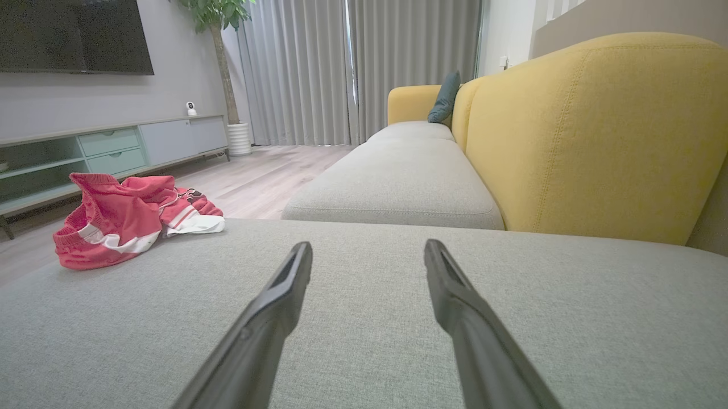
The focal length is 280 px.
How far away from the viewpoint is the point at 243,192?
6.600 ft

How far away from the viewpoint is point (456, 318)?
7.8 cm

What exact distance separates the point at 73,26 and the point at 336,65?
8.244 feet

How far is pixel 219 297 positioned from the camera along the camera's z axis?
0.308 meters

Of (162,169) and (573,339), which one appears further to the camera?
(162,169)

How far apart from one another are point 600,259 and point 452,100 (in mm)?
2176

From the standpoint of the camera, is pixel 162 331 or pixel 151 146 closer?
pixel 162 331

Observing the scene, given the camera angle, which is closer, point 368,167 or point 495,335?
point 495,335

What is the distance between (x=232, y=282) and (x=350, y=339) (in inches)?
6.73

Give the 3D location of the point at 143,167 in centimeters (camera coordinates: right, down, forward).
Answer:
(-174.0, -47.4, 215.7)

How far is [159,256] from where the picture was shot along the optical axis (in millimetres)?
408

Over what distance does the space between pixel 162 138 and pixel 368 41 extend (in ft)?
8.334

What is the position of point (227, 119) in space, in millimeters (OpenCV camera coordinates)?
(-1690, -1338, 3421)

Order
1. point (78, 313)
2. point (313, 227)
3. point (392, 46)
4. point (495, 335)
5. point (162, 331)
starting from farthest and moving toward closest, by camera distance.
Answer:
point (392, 46) > point (313, 227) > point (78, 313) > point (162, 331) > point (495, 335)

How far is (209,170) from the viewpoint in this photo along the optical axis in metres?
2.766

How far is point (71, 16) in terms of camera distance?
1.780 metres

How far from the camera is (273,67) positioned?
145.27 inches

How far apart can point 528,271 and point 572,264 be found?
6.5 centimetres

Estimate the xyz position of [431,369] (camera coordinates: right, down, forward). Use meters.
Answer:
(0.052, 0.110, 0.216)

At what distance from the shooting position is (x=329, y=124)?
386.3cm

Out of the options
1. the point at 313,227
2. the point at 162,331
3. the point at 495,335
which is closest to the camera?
the point at 495,335

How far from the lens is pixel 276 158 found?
123.94 inches

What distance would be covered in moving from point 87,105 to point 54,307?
2.610 metres
